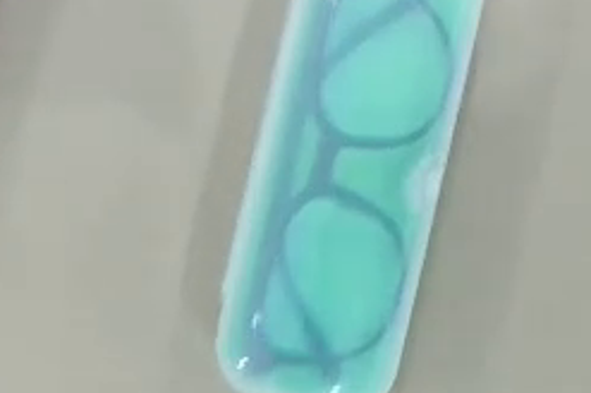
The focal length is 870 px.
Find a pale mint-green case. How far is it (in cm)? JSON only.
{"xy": [352, 149], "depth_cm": 27.8}
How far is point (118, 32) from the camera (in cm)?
27.9
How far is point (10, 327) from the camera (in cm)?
28.6
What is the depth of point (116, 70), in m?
0.28
